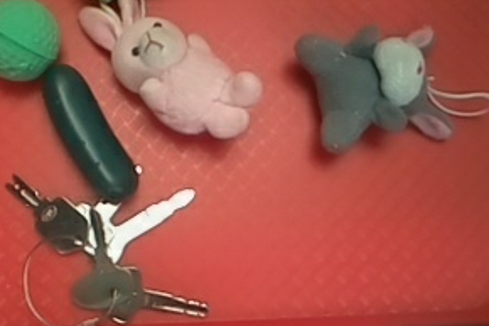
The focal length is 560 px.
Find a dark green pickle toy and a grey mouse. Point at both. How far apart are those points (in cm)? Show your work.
Dark green pickle toy: pixel (91, 127), depth ≈ 27.4 cm
Grey mouse: pixel (373, 85), depth ≈ 27.7 cm
Difference in the image plane ≈ 14.2 cm
Depth difference = 27.7 - 27.4 = 0.3 cm
Straight-line distance = √(difference in the image plane² + depth difference²) = √(14.2² + 0.3²) = 14.2 cm
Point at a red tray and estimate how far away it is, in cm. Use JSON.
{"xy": [365, 242], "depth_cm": 28.7}
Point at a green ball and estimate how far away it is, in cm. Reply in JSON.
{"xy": [17, 36], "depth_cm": 26.7}
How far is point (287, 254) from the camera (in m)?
0.29
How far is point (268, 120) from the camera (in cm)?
29.0
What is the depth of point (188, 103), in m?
0.27
